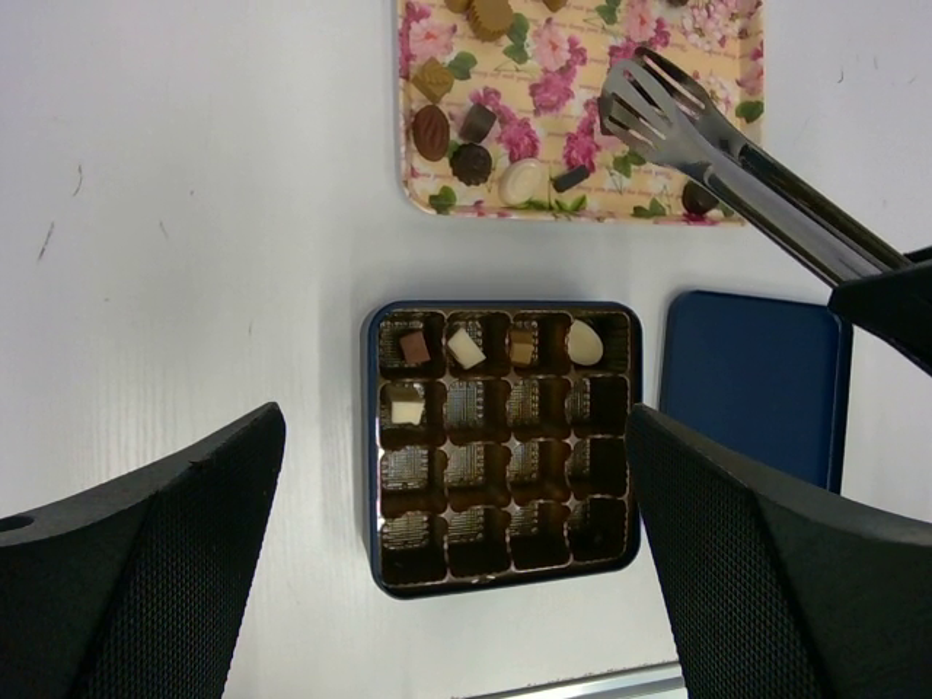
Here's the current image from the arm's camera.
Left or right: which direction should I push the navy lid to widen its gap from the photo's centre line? Right.
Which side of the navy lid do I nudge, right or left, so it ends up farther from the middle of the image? Left.
